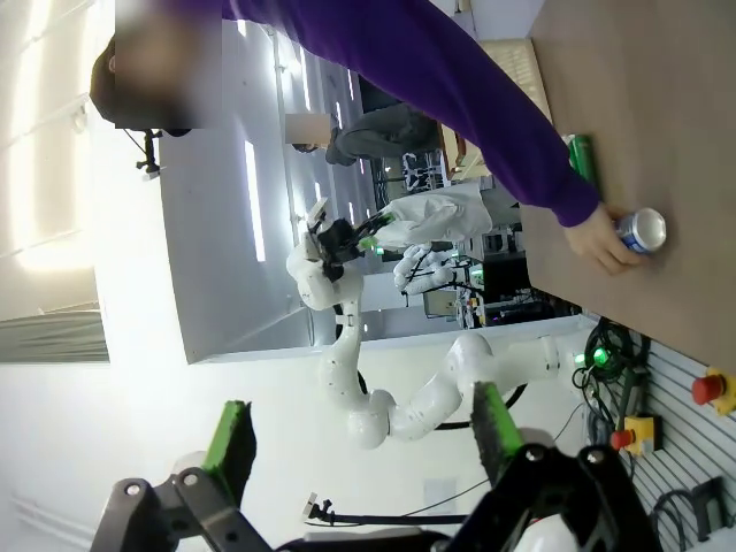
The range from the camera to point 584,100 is 0.58 meters.
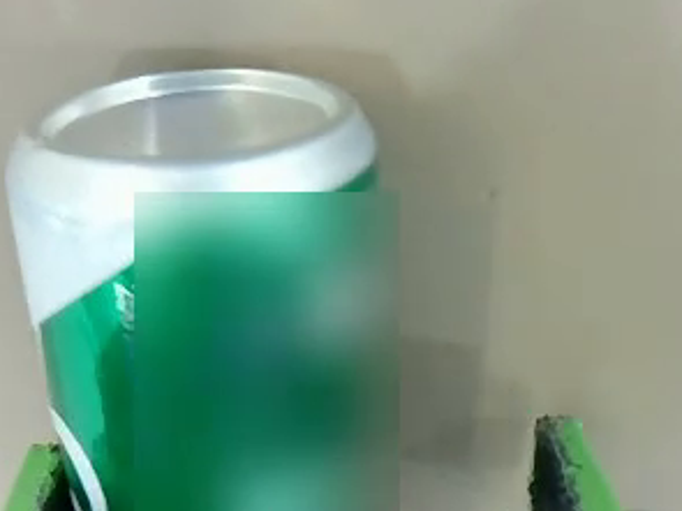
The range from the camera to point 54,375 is 0.11 meters.
